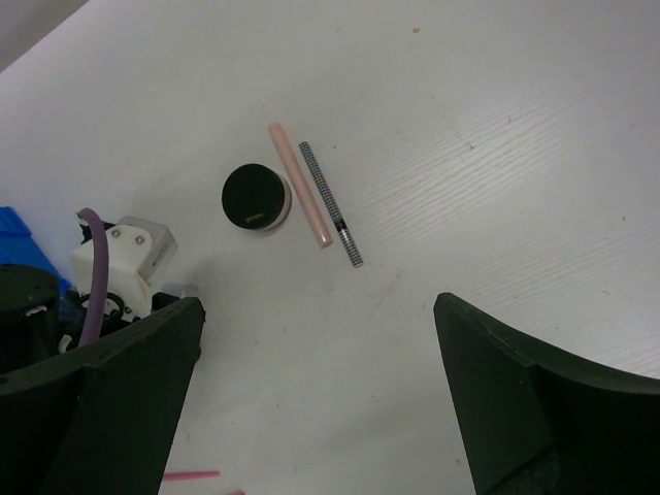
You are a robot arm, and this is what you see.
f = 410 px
From the viewpoint of this shot, is the point at (396, 352) under 21 inches away?
yes
How big is the depth gap between the point at (341, 444) and the point at (612, 381)? In inches, please.
around 11.9 inches
Farther one, the point at (7, 95) or the point at (112, 354)?
the point at (7, 95)
The point at (602, 343) and the point at (360, 410): which of them is farther from the lens?
the point at (360, 410)
Length of the straight line joining the point at (7, 95) and the point at (396, 352)? In inches, please.
around 22.4 inches
